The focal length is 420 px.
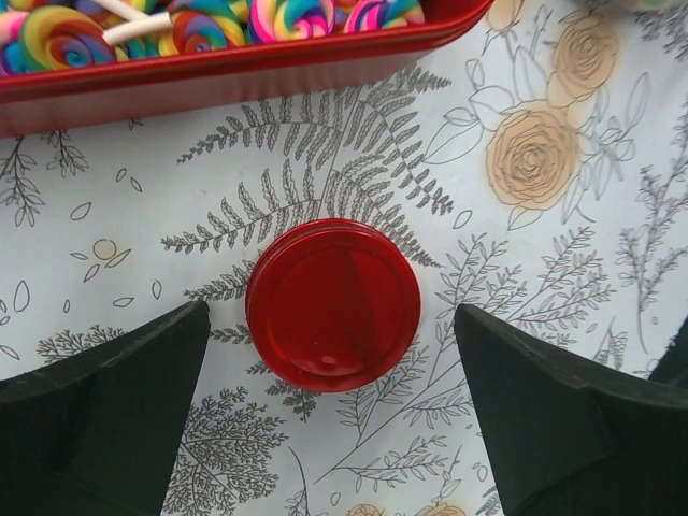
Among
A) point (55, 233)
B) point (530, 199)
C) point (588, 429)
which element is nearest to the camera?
point (588, 429)

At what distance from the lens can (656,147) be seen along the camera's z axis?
0.171 m

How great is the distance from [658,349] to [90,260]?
0.247 meters

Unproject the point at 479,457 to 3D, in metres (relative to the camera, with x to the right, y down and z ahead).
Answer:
(0.067, 0.091, 0.195)

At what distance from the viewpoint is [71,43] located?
102 millimetres

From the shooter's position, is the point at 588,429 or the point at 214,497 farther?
the point at 214,497

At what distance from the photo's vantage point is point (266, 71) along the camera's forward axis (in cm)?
9.1

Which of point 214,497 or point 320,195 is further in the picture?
point 214,497

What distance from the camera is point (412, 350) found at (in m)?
0.173

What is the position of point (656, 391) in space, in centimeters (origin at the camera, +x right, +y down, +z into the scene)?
(5.7, 2.3, 7.4)

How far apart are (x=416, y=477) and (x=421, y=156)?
0.142 m

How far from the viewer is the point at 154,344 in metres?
0.106

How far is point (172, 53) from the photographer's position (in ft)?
0.363

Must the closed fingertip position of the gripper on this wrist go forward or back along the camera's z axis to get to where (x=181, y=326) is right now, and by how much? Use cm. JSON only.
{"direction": "back", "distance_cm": 2.4}

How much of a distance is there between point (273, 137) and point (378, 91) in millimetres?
40

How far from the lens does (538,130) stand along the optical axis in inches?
6.28

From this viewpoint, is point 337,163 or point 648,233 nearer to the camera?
point 337,163

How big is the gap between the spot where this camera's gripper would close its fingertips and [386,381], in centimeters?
4.6

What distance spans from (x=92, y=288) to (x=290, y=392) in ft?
0.269

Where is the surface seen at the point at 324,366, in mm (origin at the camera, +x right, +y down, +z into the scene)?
(-4, 38, 153)

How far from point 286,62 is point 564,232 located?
0.452ft

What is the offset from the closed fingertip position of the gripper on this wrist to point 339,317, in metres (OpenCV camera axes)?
(0.003, 0.002, -0.001)

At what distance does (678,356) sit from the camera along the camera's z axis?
20.0 cm

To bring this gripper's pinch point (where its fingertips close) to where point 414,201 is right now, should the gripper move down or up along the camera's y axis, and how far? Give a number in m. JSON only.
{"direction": "up", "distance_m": 0.040}

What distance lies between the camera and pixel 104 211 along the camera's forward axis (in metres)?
0.138

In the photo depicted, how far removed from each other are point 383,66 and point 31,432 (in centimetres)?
10.8

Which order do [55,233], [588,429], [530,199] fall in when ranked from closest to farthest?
[588,429] → [55,233] → [530,199]
